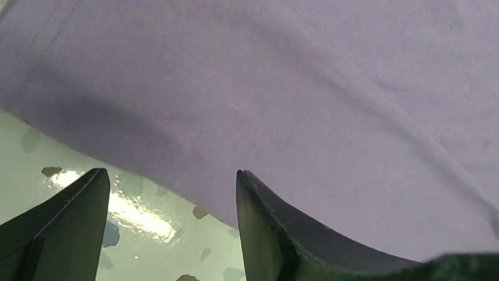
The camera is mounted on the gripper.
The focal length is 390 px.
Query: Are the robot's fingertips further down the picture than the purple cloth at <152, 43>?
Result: Yes.
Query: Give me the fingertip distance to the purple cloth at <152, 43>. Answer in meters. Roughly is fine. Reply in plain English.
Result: The distance from the fingertips to the purple cloth at <152, 43> is 0.07 meters.
